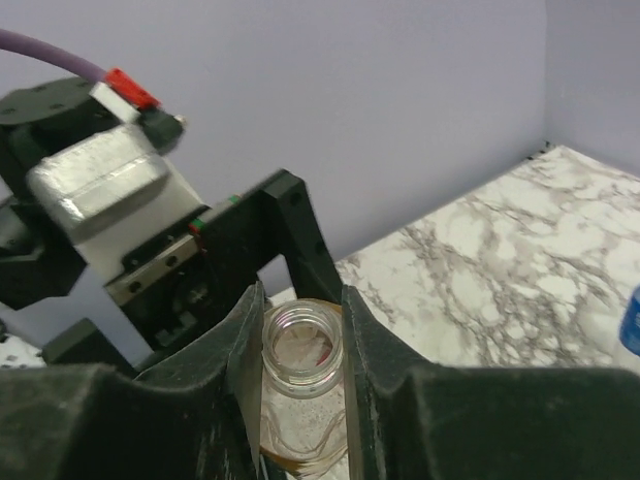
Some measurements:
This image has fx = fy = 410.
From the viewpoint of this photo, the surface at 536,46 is 711 mm away.
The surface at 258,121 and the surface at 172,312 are 458 mm apart.
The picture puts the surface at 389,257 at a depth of 731 mm.
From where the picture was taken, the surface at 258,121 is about 613 mm away.
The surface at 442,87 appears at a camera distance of 689 mm.
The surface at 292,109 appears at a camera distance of 622 mm.
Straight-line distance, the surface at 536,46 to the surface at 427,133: 245 mm.
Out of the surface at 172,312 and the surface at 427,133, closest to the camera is the surface at 172,312.
